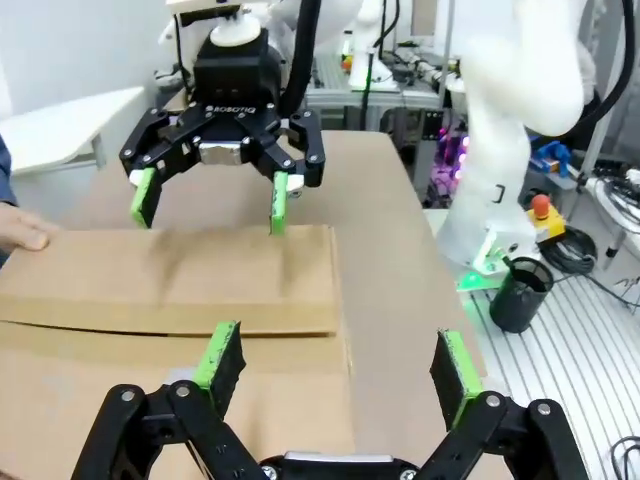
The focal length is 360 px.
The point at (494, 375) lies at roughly 47.1 cm from the camera.
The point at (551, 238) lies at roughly 65.7 cm from the camera.
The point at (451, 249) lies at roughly 63.7 cm from the camera.
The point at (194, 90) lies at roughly 26.0 cm from the camera.
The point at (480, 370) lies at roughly 33.2 cm from the camera.
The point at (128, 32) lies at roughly 198.9 cm from the camera.
